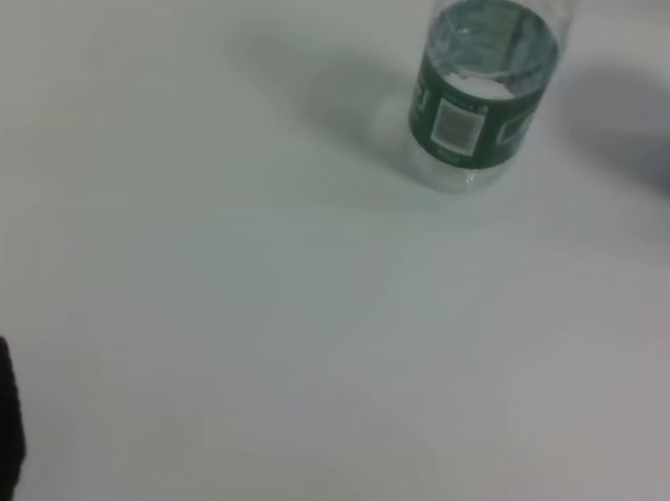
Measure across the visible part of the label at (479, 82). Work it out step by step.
True size ≈ 5.5 cm
Edge pixels: (424, 57), (537, 108)
Size in the image = √((537 − 424)² + (108 − 57)²) = 124 px
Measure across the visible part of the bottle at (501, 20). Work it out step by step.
True size ≈ 5.6 cm
Edge pixels: (435, 0), (566, 40)
Size in the image = √((566 − 435)² + (40 − 0)²) = 137 px
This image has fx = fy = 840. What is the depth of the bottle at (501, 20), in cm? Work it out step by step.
Depth = focal length × true size / size in the image = 840 × 5.6 / 137 = 34.3 cm
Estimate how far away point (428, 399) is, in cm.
34.3
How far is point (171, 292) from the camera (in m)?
0.370
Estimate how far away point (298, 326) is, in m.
0.362
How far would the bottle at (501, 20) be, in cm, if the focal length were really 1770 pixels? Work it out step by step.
Depth = focal length × true size / size in the image = 1770 × 5.6 / 137 = 72.4 cm
